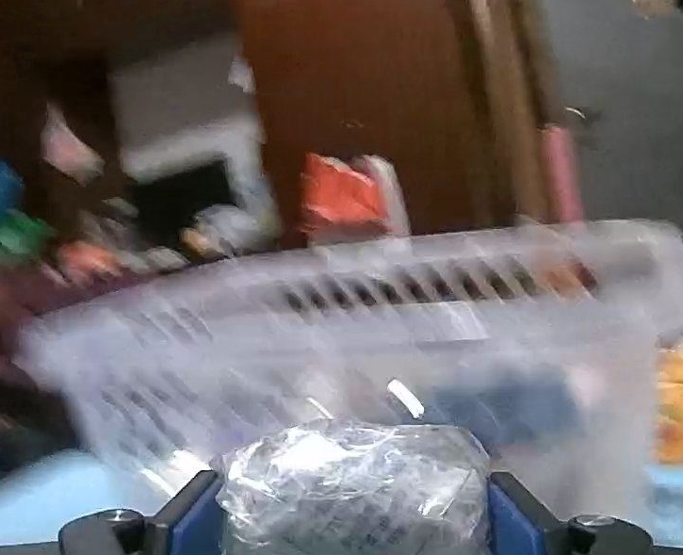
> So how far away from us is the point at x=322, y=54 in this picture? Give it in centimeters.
247.7 cm
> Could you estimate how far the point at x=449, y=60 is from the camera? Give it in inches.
90.7 in
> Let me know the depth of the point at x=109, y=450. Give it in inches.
11.6 in
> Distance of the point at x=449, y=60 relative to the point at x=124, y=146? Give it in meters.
1.875 m
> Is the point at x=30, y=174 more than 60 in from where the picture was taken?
yes
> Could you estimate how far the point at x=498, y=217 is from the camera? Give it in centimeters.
252.8 cm
